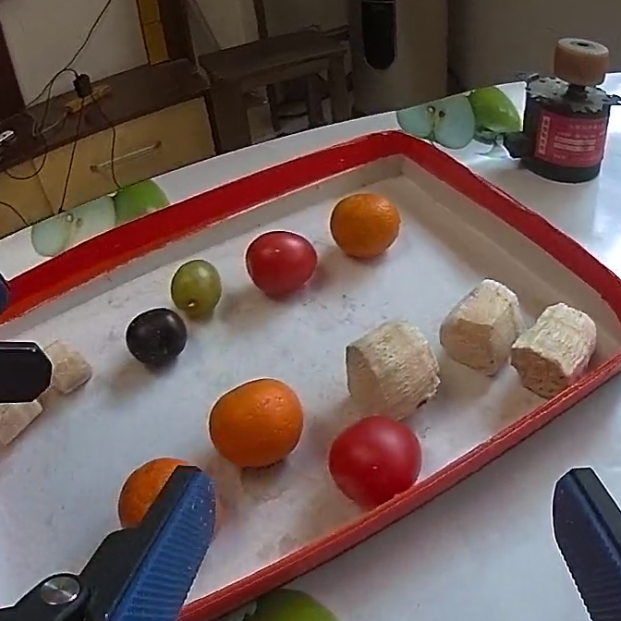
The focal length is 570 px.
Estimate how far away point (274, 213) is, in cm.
32.5
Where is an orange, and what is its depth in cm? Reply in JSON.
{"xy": [255, 424], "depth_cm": 19.4}
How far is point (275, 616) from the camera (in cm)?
17.1
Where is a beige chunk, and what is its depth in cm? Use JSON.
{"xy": [553, 353], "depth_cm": 21.3}
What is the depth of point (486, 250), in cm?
29.7
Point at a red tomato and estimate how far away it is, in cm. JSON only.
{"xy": [378, 454], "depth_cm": 18.6}
